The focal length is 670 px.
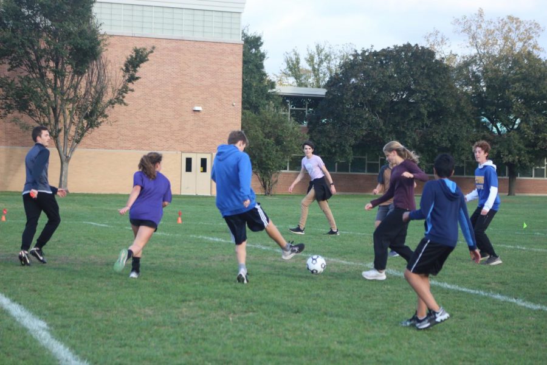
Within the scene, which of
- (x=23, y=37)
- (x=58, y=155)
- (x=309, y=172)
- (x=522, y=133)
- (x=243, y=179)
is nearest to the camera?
(x=243, y=179)

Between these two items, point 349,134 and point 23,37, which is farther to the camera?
point 349,134

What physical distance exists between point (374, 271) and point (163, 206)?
9.18 feet

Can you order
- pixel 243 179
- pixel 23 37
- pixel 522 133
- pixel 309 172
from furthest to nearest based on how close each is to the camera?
pixel 522 133
pixel 23 37
pixel 309 172
pixel 243 179

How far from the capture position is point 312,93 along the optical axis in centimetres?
5203

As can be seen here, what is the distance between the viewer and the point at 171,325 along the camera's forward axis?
5.61 m

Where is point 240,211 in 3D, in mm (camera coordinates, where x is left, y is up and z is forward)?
(385, -342, 7879)

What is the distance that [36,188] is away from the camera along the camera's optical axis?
8961 millimetres

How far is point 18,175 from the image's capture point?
137ft

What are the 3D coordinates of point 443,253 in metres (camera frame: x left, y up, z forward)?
(-1.48, -0.62, 5.80)

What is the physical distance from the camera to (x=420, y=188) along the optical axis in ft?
178

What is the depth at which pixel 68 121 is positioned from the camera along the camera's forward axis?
3962 centimetres

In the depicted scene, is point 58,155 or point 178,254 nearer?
point 178,254

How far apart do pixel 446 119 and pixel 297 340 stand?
1788 inches

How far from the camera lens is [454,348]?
5.10 meters

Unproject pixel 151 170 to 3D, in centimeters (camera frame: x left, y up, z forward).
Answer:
(149, 14, 809)

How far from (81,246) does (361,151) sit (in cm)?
4239

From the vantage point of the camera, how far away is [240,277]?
7.78 m

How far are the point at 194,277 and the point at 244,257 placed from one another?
0.71m

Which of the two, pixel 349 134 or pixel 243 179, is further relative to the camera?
pixel 349 134

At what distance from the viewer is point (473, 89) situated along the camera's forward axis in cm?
5194

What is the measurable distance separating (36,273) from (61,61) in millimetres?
31279

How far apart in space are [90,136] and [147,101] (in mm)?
4187
